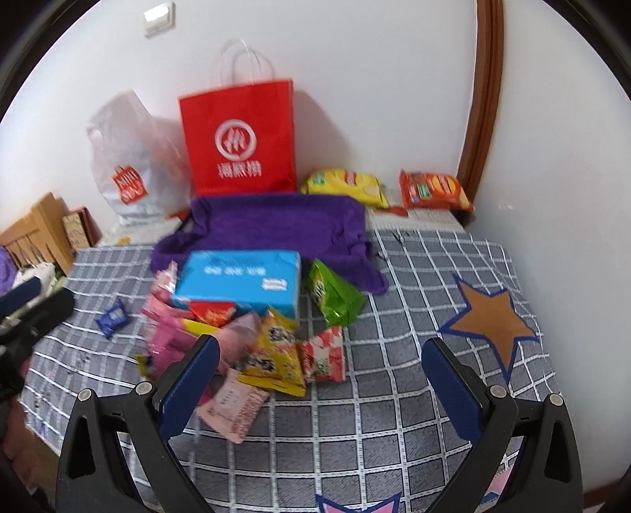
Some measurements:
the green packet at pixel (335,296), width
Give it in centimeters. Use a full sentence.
The width of the green packet at pixel (335,296) is 4.6 centimetres.
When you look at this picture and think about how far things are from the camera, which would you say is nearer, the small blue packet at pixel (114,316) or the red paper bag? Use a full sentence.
Between the small blue packet at pixel (114,316) and the red paper bag, the one more in the foreground is the small blue packet.
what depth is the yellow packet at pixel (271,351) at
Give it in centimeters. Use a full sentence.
The yellow packet at pixel (271,351) is at a depth of 21.8 centimetres.
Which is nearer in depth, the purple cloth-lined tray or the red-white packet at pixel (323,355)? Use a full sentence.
Between the purple cloth-lined tray and the red-white packet at pixel (323,355), the one that comes first in depth is the red-white packet.
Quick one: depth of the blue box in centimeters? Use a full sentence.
In this image, the depth of the blue box is roughly 27.0 centimetres.
